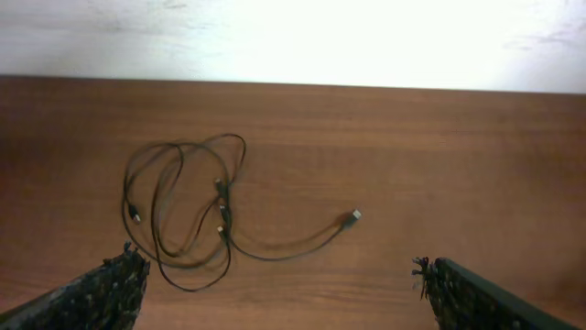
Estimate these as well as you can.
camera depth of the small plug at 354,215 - 501 mm
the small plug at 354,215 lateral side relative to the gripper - Right
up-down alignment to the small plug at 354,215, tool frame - 224 mm down
